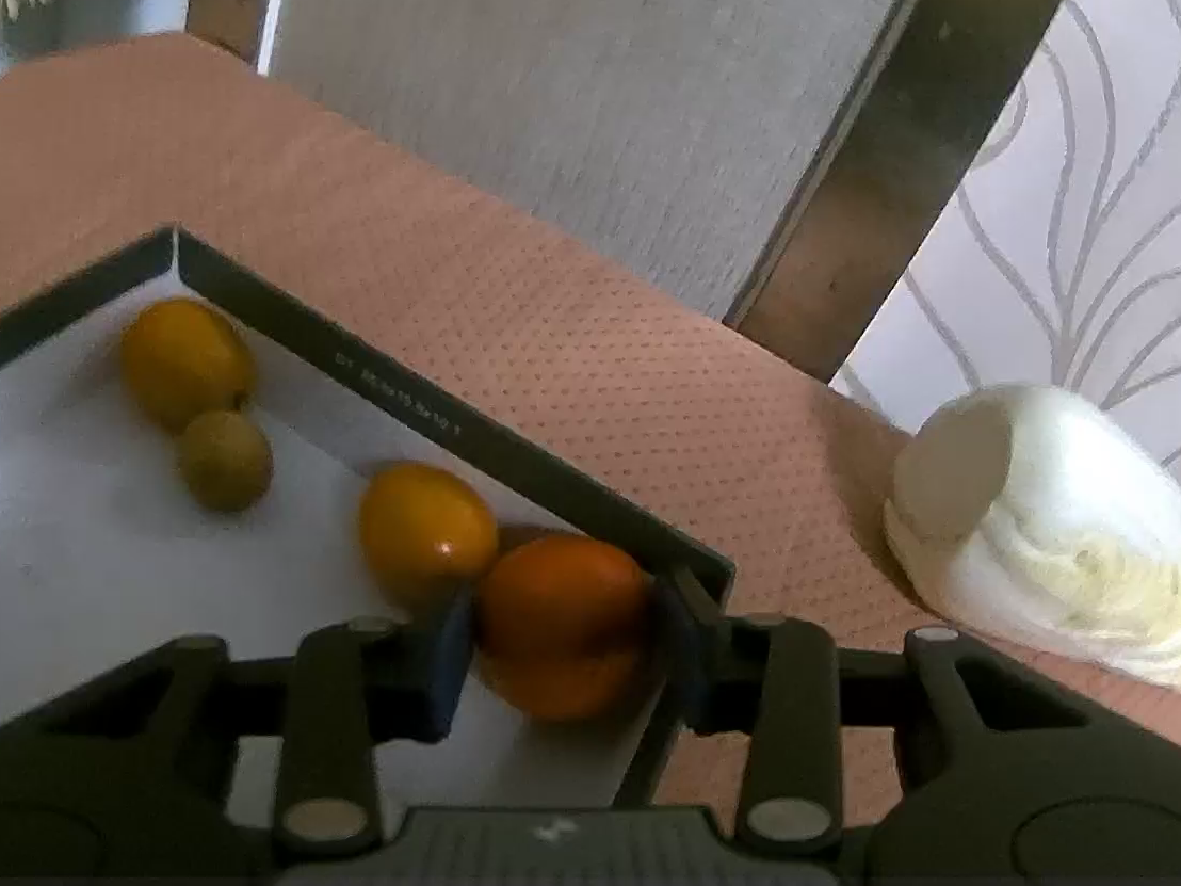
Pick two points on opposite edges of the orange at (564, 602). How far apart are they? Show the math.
True size ≈ 3.6 cm
Opposite edges: (563, 534), (566, 725)
Apparent size = sqrt((566 - 563)^2 + (725 - 534)^2) = 191 px
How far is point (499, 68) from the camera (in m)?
0.340
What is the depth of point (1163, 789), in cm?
4.8
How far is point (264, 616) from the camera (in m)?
0.168
